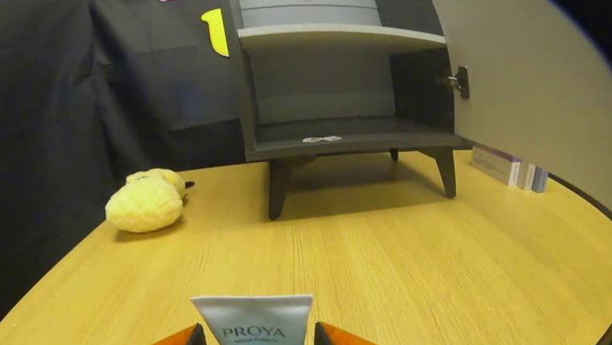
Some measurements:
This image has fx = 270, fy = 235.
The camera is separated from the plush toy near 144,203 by 36.0cm.
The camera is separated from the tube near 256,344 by 10.5cm.
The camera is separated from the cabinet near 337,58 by 56.9cm.
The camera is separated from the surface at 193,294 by 25.1cm.
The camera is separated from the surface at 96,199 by 69.5cm.
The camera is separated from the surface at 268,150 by 35.9cm.
